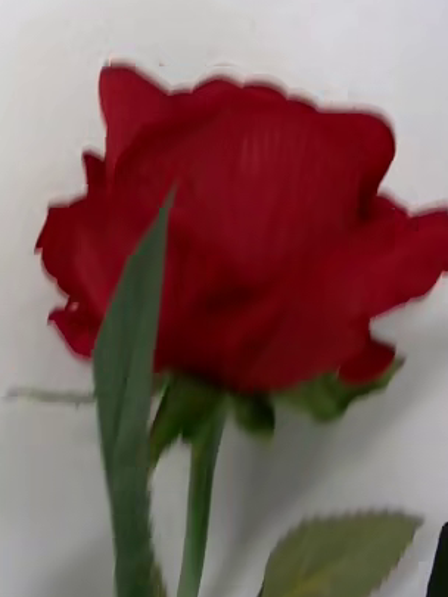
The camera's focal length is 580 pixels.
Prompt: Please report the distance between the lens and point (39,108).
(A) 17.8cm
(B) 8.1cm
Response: A

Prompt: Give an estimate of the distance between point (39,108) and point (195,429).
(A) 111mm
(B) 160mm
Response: A

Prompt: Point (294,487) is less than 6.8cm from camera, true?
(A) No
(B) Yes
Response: A

